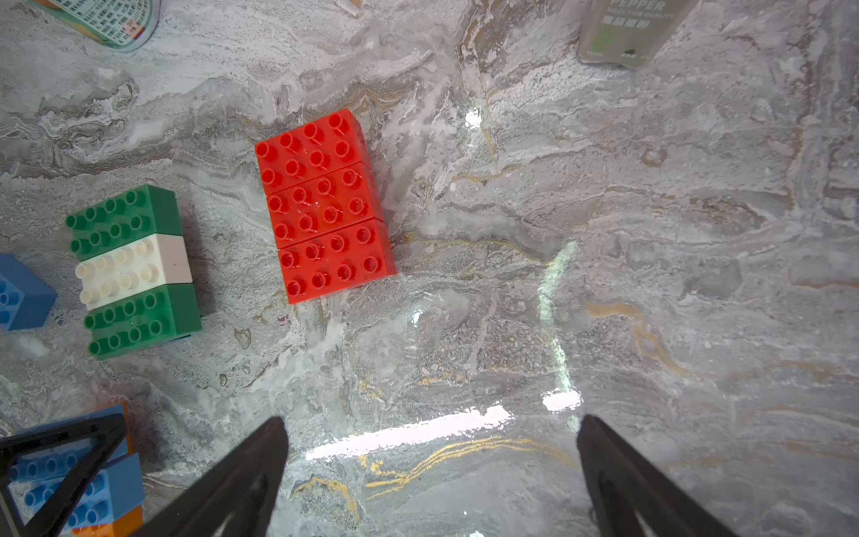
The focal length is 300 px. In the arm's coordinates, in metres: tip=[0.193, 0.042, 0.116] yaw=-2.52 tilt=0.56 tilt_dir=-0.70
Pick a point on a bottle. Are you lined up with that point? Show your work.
Bottle: at (117, 23)
Spot straight below the gripper: (455, 357)
Gap right in the picture: about -0.256 m
Gap up in the picture: about 0.228 m
Picture right, in the arm's axes = (cos(yaw), sin(yaw)) = (cos(-2.52), sin(-2.52)) = (-0.813, -0.582)
Picture up, in the arm's axes = (-sin(yaw), cos(yaw)) = (0.582, -0.813)
Move = gap right * picture right + gap up * picture up = -0.256 * (-0.813, -0.582) + 0.228 * (0.582, -0.813) = (0.341, -0.036) m
New position = tip + move = (0.193, 0.042) + (0.341, -0.036) = (0.534, 0.006) m
Distance to move = sqrt(0.341^2 + (-0.036)^2) = 0.343 m
Lined up (within 0.02 m)? 0.343 >= 0.02, so no
